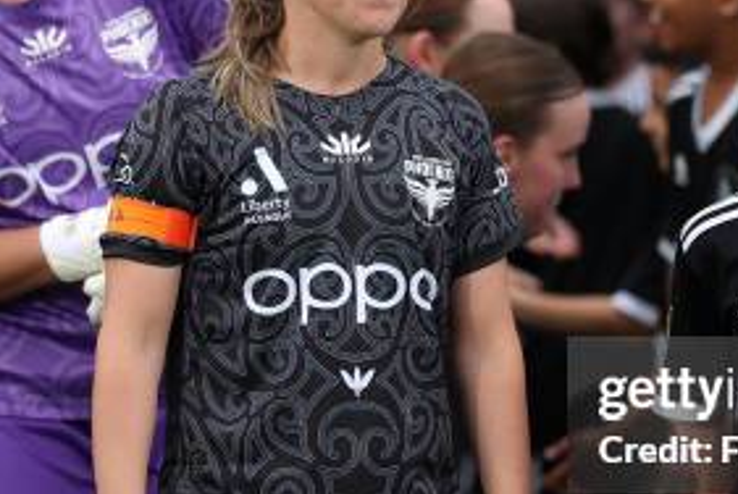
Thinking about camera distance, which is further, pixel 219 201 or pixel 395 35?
pixel 395 35

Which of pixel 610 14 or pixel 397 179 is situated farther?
pixel 610 14

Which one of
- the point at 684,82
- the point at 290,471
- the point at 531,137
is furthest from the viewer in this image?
the point at 684,82

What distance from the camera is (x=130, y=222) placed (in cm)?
867

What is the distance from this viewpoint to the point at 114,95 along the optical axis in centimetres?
1014

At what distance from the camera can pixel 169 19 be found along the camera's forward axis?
1042cm

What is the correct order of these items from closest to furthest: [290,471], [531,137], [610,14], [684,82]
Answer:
1. [290,471]
2. [531,137]
3. [684,82]
4. [610,14]

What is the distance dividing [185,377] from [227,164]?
0.34 meters

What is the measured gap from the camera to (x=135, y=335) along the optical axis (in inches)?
340

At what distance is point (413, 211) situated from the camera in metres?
8.69

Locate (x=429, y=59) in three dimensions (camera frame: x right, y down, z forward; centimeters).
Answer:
(12, -36, 1208)

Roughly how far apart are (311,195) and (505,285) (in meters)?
0.56

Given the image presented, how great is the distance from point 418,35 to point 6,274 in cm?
233

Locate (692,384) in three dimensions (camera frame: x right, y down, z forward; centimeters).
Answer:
(51, 22, 976)

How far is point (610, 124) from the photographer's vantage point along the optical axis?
14.5 meters

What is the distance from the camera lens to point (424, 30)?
12.3 metres

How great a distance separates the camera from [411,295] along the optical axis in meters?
8.69

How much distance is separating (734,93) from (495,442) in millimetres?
3994

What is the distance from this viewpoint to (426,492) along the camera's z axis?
8735mm

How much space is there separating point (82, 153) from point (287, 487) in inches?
66.5

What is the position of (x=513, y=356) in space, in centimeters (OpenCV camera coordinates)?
(21, 16, 896)

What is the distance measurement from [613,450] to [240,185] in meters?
2.46
